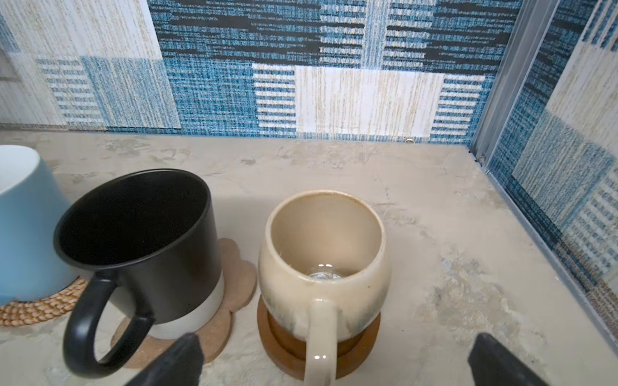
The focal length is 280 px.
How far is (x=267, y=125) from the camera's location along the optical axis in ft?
1.736

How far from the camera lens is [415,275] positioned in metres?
0.280

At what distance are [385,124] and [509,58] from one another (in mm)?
219

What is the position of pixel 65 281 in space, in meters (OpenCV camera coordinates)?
(-0.218, 0.075, 0.274)

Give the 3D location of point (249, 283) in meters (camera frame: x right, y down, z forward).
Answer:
(-0.055, 0.082, 0.275)

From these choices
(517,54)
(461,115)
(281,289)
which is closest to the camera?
(281,289)

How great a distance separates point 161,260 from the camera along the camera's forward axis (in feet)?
0.571

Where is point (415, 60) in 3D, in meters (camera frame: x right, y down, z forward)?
(0.179, -0.206, 0.446)

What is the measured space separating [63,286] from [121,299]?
137 millimetres

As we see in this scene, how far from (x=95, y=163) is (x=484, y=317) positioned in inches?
20.90

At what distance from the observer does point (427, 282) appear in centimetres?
27.4

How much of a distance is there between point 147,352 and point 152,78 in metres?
0.418

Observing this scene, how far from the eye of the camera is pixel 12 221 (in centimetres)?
22.0

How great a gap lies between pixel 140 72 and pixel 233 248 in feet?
1.181

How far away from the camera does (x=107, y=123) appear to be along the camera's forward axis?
0.540 meters

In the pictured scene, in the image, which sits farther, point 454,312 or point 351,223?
point 454,312

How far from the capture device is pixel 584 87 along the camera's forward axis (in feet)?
1.022

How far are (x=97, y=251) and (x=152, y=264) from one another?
2.65 inches

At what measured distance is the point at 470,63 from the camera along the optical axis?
44.1cm

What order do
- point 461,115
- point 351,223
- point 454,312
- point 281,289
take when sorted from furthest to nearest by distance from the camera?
point 461,115 > point 454,312 > point 351,223 > point 281,289

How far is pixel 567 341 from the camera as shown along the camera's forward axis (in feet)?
0.739

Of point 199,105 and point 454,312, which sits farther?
point 199,105
